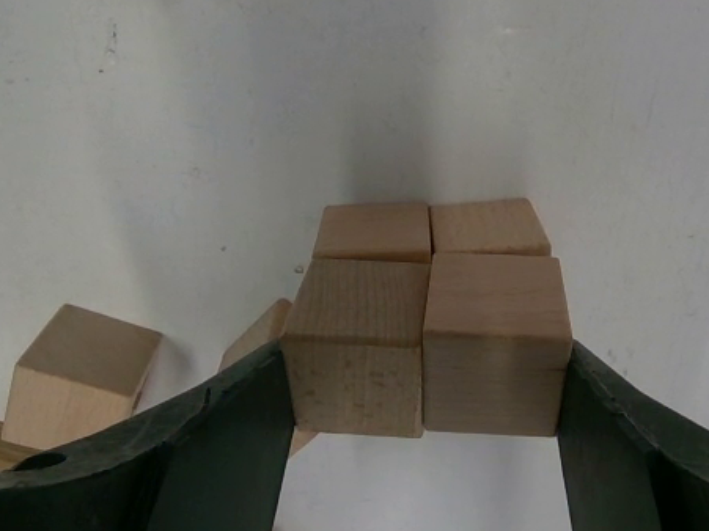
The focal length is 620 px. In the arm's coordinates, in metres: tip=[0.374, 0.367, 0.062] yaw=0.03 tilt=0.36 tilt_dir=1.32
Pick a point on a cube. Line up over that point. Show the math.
Cube: at (495, 314)
Going straight down, the gripper lands at: (426, 348)
Offset right in the image ≈ 0.015 m
Offset up in the image ≈ 0.017 m
Image right, in the arm's axes = (cos(yaw), sin(yaw)) = (cos(0.03), sin(0.03)) = (1.000, 0.030)
Image up, in the arm's axes = (-sin(yaw), cos(yaw)) = (-0.030, 1.000)
Move = offset right × image right + offset up × image up = 0.015 × (1.000, 0.030) + 0.017 × (-0.030, 1.000) = (0.014, 0.017) m
New position = tip + move = (0.374, 0.367) + (0.014, 0.017) = (0.388, 0.384) m
Length of the move = √(0.014² + 0.017²) = 0.022 m
Lined up to begin with (within 0.02 m)? 0.022 ≥ 0.02, so no
